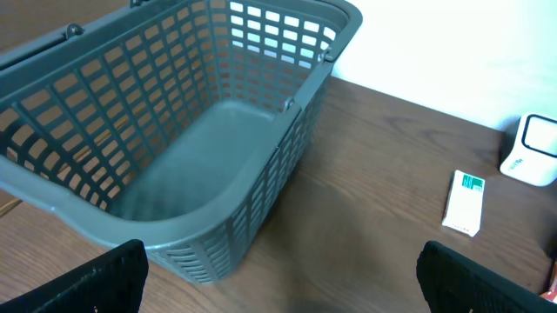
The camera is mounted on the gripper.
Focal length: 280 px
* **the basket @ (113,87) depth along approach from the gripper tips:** 13.3 inches
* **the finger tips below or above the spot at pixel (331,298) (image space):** Above
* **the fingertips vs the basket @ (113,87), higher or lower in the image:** Lower
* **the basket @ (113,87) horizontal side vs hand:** Left
